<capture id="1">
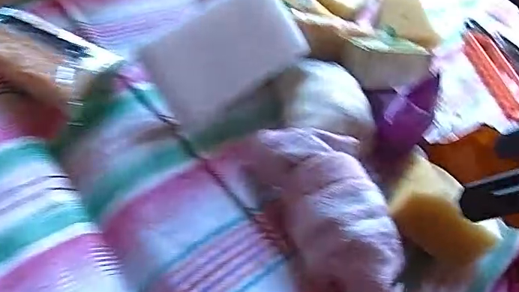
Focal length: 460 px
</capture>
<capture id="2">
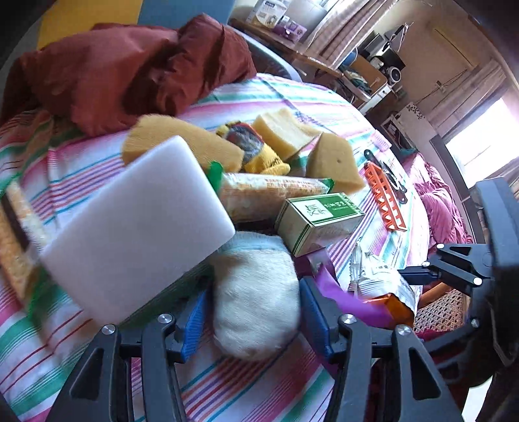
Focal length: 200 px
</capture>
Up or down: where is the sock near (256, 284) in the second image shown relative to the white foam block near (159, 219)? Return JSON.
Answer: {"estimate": "down"}
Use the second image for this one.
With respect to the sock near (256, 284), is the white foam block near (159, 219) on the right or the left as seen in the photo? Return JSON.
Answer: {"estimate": "left"}
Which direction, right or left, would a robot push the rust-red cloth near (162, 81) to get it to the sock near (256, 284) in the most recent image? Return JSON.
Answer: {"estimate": "right"}
